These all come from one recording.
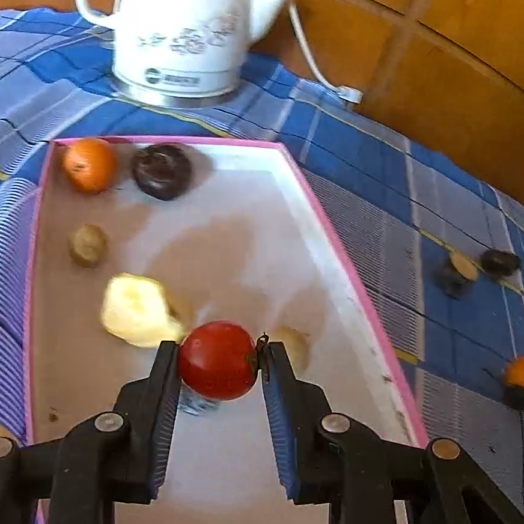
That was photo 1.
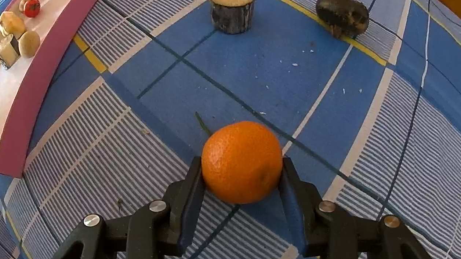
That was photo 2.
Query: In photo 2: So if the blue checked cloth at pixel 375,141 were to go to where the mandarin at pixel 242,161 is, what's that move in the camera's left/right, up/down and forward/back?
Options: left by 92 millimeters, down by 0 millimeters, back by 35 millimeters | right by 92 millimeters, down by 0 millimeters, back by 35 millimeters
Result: left by 92 millimeters, down by 0 millimeters, back by 35 millimeters
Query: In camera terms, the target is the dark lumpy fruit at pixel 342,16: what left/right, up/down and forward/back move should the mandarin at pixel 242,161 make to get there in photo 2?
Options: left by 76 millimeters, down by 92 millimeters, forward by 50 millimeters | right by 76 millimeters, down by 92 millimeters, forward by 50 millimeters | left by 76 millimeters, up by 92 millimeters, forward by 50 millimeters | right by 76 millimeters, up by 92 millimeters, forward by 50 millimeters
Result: right by 76 millimeters, up by 92 millimeters, forward by 50 millimeters
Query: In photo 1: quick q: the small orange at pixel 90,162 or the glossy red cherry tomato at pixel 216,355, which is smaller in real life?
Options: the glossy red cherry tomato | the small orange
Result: the glossy red cherry tomato
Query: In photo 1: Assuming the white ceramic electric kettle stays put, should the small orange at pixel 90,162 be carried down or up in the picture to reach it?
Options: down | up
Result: up
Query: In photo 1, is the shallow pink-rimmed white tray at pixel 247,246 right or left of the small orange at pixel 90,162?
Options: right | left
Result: right
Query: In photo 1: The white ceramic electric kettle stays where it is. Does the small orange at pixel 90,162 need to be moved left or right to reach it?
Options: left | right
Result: right
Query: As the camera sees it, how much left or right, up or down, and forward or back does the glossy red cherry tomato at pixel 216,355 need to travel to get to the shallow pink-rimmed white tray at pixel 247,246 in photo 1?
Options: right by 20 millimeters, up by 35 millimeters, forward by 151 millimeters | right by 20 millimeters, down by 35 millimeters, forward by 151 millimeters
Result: right by 20 millimeters, up by 35 millimeters, forward by 151 millimeters
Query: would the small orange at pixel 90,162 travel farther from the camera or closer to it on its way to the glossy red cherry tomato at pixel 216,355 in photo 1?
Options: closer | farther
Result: closer
